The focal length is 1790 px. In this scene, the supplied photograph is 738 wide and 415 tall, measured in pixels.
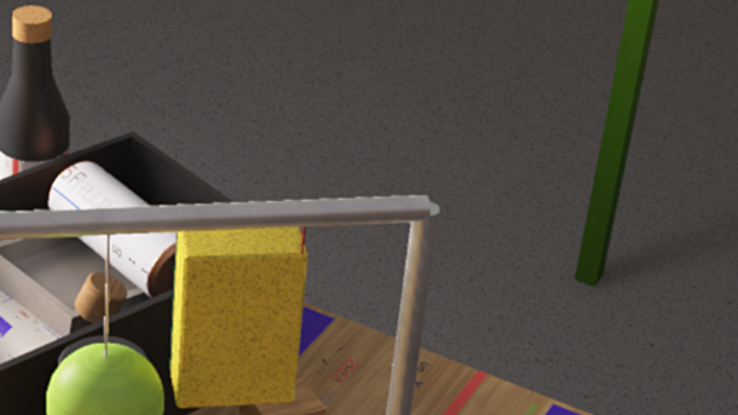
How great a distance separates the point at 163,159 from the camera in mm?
1435

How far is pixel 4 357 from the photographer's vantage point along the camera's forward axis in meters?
1.308

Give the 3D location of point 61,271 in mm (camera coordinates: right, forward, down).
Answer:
(-238, 1382, 50)

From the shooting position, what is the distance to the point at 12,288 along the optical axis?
133.8 centimetres

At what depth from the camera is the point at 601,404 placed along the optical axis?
241.9 cm

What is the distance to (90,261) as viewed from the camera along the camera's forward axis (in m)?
1.404

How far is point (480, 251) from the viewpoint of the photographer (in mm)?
2701

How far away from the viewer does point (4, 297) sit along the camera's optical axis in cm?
134.3

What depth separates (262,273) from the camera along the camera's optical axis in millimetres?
1014

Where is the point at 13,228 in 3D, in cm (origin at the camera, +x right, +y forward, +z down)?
(-19.1, 95.4, 1.1)

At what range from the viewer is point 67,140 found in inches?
56.58
